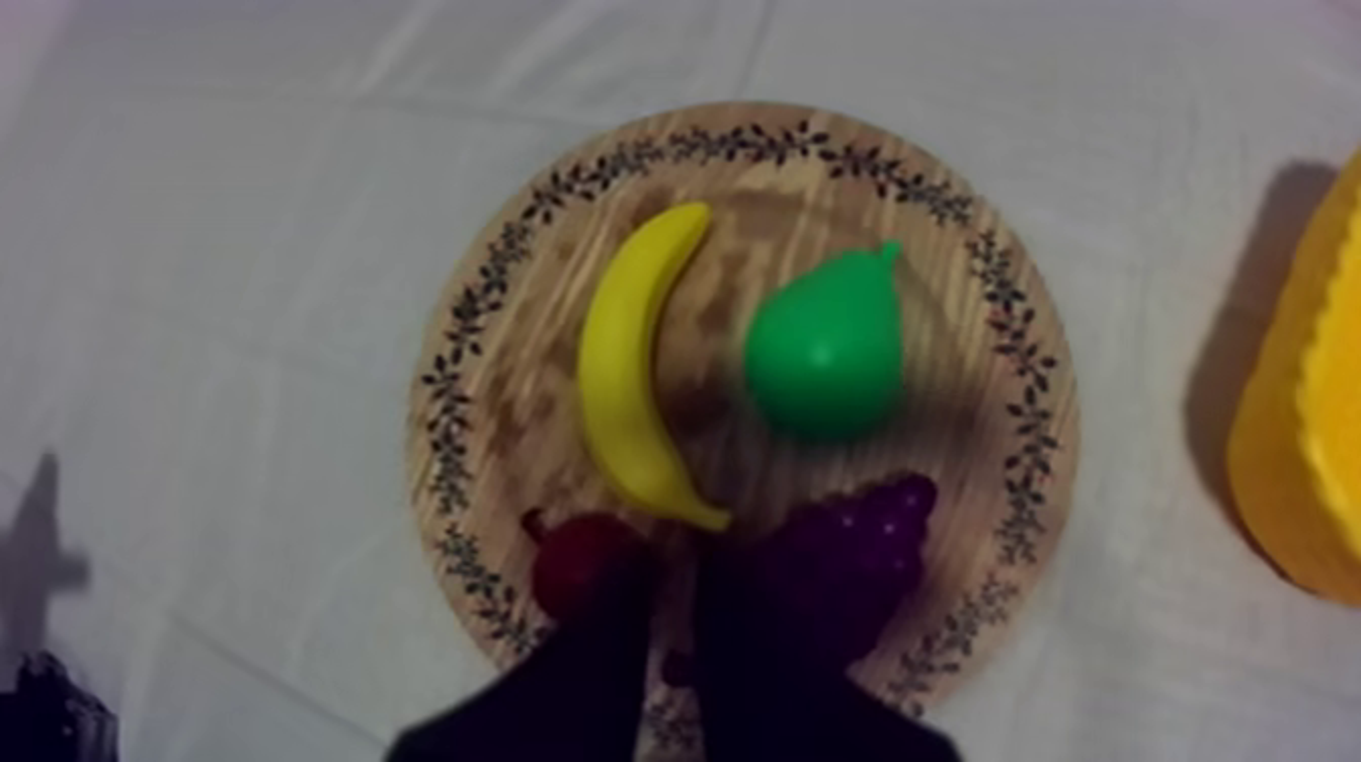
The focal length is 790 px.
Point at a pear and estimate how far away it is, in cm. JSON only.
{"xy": [825, 335], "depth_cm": 30.3}
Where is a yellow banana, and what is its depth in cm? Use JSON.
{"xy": [634, 452], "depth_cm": 32.3}
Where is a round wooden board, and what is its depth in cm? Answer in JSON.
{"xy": [819, 187], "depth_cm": 36.0}
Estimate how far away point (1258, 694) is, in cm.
28.7
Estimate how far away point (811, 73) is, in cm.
38.5
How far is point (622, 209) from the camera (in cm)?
37.3
